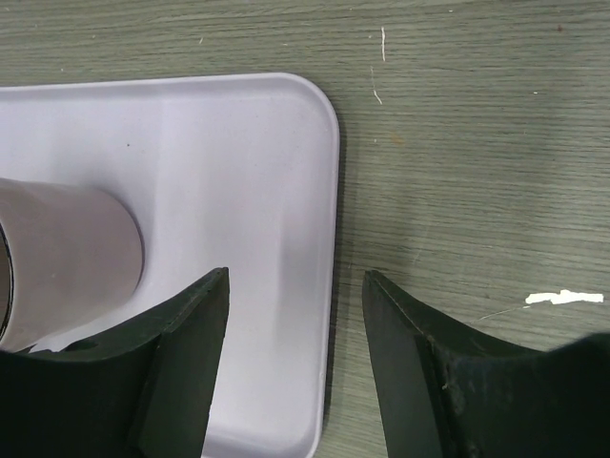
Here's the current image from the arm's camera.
What's the distance from my viewpoint to the spot at (448, 212)? (Unit: mm) Answer in JSON. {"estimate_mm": 184}
What's the straight distance from the spot at (514, 172) over to the spot at (589, 160)? (Unit: mm) Answer in JSON. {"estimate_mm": 31}
Tell me which of the spot at (342, 336) and the spot at (576, 359) is more distant from the lens. Answer in JSON. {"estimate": "spot at (342, 336)"}
Tell me how far into the scene the spot at (514, 172) sits, measured from the camera. (Unit: mm) Answer in JSON. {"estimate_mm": 175}
What distance separates the spot at (348, 289) from the camera? (Unit: mm) Answer in JSON. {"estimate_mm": 201}
From this vantage point, how far off is the spot at (25, 305)? (Unit: mm) Answer in JSON. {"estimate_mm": 159}
Estimate depth: the spot at (589, 160). (Unit: mm) Answer in JSON. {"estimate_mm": 166}
